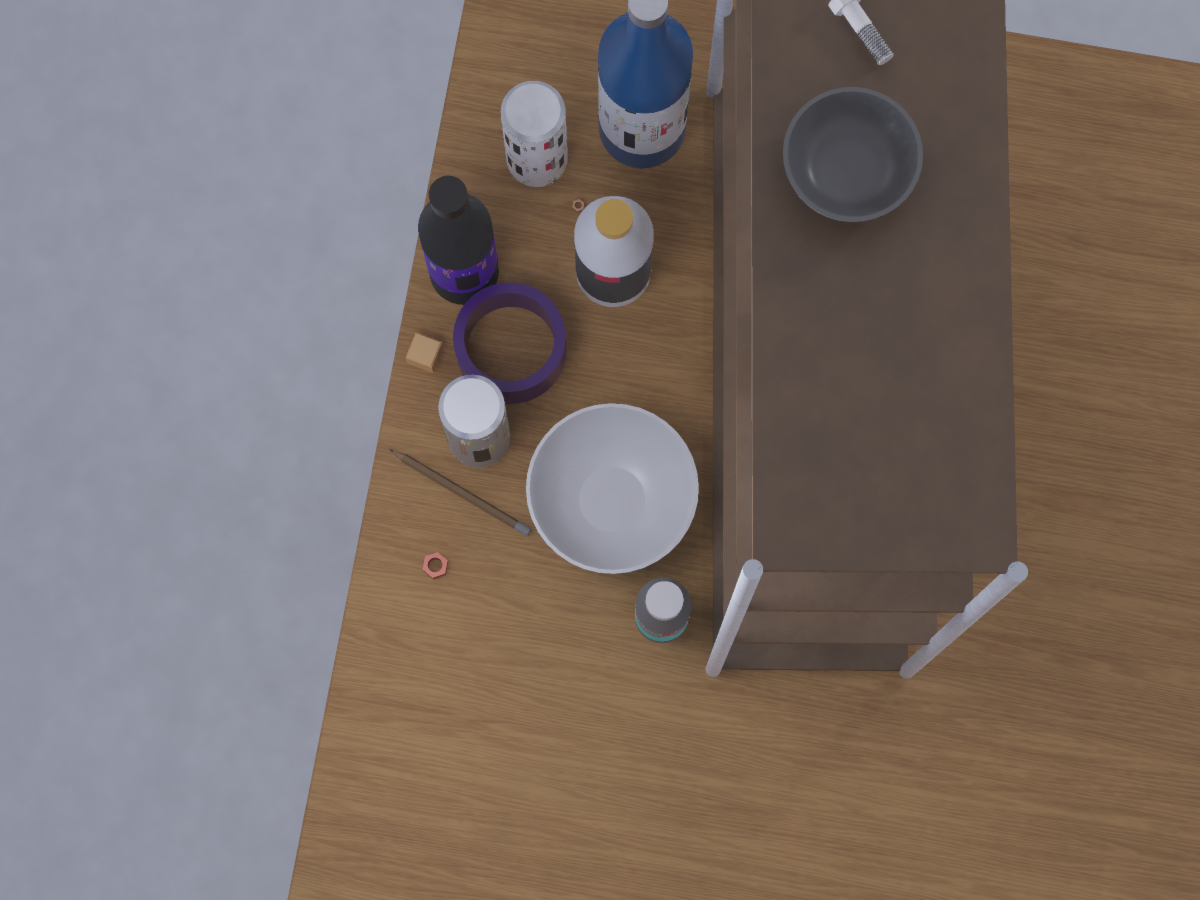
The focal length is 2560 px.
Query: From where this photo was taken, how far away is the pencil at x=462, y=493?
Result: 2.16 m
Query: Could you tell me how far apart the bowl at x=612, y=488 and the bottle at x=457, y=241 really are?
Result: 0.27 m
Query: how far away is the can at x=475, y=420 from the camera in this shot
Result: 2.05 m
